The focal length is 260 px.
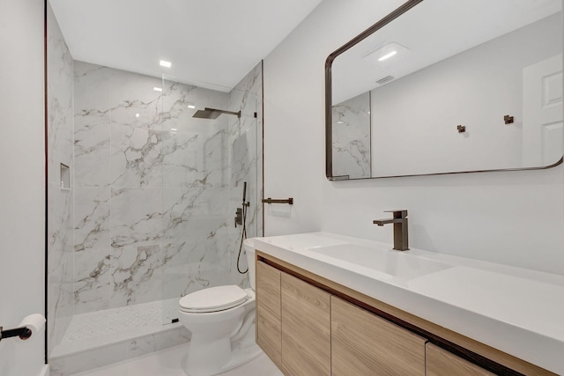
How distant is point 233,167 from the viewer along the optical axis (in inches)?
103

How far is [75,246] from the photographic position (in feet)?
8.48

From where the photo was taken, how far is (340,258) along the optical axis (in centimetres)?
133

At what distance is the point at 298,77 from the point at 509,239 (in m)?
1.63

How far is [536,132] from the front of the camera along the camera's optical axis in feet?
2.80

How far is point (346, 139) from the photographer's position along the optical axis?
155 centimetres

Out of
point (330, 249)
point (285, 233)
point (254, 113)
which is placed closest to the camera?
point (330, 249)

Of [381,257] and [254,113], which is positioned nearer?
[381,257]

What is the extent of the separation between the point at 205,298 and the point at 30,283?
3.30 ft

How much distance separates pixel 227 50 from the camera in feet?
7.81

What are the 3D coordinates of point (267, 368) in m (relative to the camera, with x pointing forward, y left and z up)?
(1.94, 0.11, -1.33)

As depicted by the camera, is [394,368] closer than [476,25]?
Yes

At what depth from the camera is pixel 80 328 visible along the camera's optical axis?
2281 mm

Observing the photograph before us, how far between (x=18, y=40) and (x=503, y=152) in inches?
85.9

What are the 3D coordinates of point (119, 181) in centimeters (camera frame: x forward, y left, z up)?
(277, 171, 7)

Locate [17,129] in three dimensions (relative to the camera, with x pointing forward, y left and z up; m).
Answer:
(1.27, 1.28, 0.29)

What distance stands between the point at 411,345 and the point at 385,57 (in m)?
1.26

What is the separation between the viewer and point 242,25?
202cm

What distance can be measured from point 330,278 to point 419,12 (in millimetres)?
1216

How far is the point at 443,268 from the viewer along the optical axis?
0.97m

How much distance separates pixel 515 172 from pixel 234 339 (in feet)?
6.94

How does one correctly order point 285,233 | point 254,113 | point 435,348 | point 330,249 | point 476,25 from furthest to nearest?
1. point 254,113
2. point 285,233
3. point 330,249
4. point 476,25
5. point 435,348

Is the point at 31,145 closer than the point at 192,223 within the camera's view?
Yes
